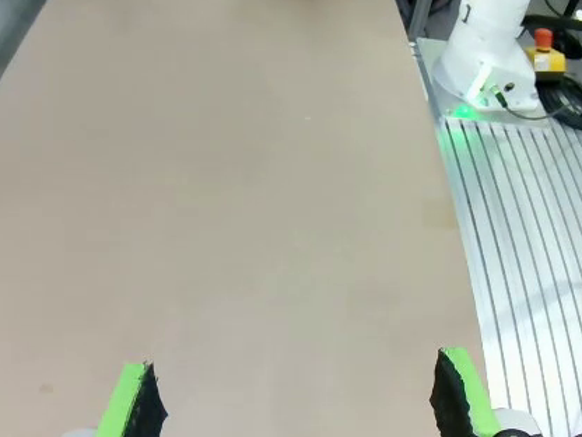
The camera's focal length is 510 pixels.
- proximity winner point (554, 87) vs point (245, 49): point (245, 49)
- proximity winner point (174, 426) vs point (349, 32): point (174, 426)
- proximity winner point (279, 356) vs point (532, 165): point (279, 356)
